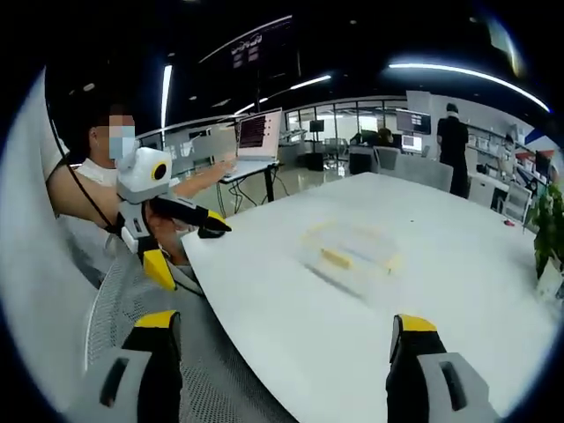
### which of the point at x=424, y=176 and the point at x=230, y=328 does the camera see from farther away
point at x=424, y=176

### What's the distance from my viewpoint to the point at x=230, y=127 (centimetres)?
530

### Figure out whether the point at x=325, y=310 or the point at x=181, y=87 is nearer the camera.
point at x=325, y=310

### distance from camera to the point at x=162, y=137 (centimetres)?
449

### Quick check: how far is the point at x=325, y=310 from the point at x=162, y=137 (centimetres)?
646

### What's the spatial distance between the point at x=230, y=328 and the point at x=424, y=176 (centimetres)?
133

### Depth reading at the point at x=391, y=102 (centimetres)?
391

